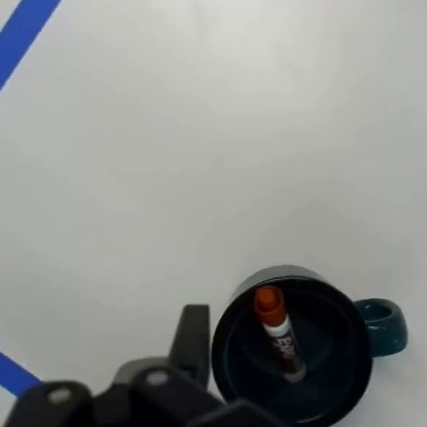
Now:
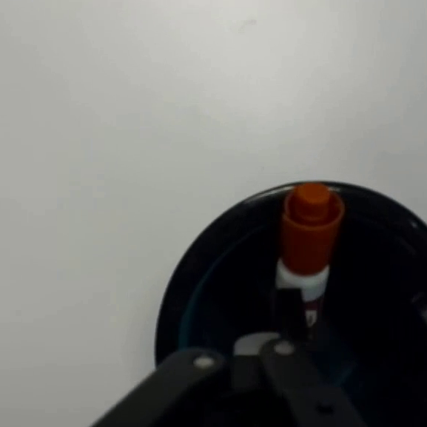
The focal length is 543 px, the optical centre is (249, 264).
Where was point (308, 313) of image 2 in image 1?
[285, 340]
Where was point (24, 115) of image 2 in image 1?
[106, 248]
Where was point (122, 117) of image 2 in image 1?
[161, 233]
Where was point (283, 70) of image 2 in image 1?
[247, 179]
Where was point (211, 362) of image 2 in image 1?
on the gripper
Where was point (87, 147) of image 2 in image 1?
[146, 256]
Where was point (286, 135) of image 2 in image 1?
[259, 217]
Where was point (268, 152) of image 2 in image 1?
[251, 231]
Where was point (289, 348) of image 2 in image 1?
on the gripper
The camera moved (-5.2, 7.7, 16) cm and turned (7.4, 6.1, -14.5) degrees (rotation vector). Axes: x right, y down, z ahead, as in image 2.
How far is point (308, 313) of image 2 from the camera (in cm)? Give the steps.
Same point in image 1: (285, 340)
Lens distortion: small
Without the rotation = (285, 340) rotated by (-7.4, -6.1, 14.5) degrees = (198, 412)
Disparity in x = 198 - 308 = -110 px
Pixels from centre = 198 - 249 = -51 px
Depth = (focal length * move right - pixels from centre * move ahead) / disparity = (543 * (-5.2) - (-51) * 16) / (-110) = (-2823.6 - (-816)) / (-110) = -2007.6 / (-110) = 18.3 cm
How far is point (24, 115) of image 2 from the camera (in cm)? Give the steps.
Same point in image 1: (106, 248)
Lens distortion: small
Without the rotation = (106, 248) rotated by (-7.4, -6.1, 14.5) degrees = (43, 274)
Disparity in y = 274 - 115 = 159 px
Pixels from centre = 274 - 264 = 10 px
Depth = (focal length * move down - pixels from centre * move ahead) / disparity = (543 * 7.7 - 10 * 16) / 159 = (4181.1 - 160) / 159 = 4021.1 / 159 = 25.3 cm
